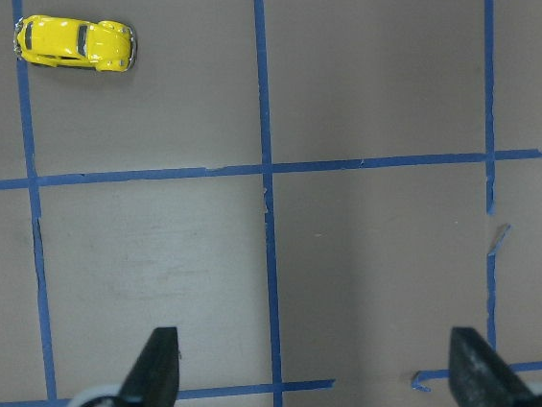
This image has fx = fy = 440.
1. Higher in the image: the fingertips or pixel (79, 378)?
In the image, the fingertips appear higher than pixel (79, 378).
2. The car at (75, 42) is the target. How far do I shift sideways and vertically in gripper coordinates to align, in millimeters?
Shift 205 millimeters left and 159 millimeters up.
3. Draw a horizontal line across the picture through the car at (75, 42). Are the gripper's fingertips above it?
No.
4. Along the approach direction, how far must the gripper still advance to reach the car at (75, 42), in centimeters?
28.3 centimeters or so.
